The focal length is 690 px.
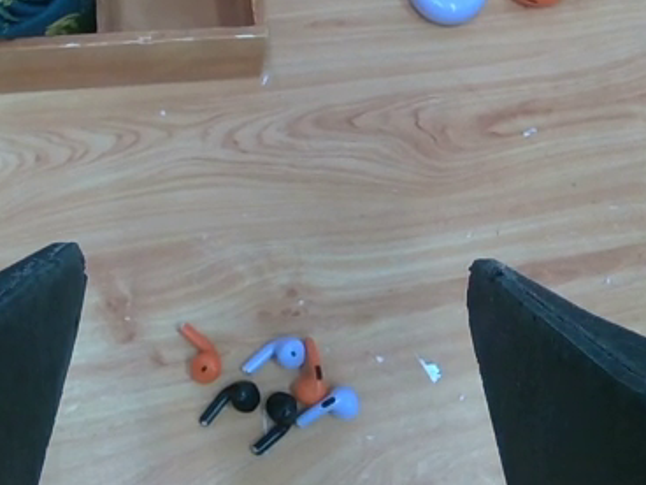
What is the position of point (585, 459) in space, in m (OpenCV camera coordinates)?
(0.035, 0.029, 0.097)

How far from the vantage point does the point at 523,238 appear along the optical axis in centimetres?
40.7

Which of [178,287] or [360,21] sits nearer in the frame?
[178,287]

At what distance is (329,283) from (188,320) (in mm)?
78

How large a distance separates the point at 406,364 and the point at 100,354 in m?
0.16

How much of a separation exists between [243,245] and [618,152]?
240 millimetres

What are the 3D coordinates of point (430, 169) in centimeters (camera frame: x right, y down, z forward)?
(6.3, -4.3, 40.8)

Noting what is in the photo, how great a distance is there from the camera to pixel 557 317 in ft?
0.36

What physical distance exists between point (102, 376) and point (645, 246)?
0.32m

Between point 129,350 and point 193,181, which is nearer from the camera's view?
point 129,350

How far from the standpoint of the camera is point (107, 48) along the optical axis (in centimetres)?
34.8

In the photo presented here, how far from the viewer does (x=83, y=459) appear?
33.7cm

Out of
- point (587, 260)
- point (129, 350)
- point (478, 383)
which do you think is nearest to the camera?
point (129, 350)

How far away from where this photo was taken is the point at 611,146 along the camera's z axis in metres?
0.43

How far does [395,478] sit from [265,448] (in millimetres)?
68

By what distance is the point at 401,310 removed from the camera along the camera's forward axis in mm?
384

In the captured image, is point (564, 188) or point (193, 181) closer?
point (193, 181)

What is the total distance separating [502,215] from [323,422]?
0.16m

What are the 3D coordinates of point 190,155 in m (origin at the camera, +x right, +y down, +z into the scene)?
(-0.076, -0.050, 0.386)

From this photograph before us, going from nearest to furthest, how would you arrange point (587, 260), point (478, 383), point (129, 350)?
point (129, 350)
point (478, 383)
point (587, 260)

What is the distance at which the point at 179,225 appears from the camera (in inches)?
14.73

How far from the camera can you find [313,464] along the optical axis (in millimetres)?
355

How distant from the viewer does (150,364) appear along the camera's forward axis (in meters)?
0.35
